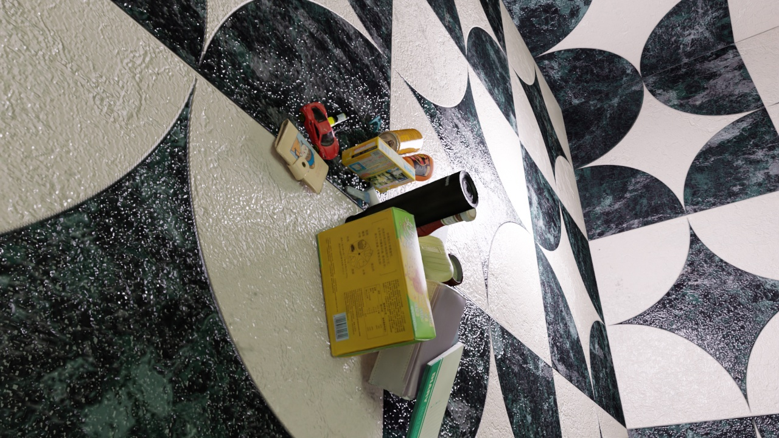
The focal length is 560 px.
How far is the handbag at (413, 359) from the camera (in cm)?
97.2
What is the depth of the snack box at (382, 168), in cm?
111.0
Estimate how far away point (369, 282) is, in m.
0.86
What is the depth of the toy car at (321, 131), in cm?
100.3
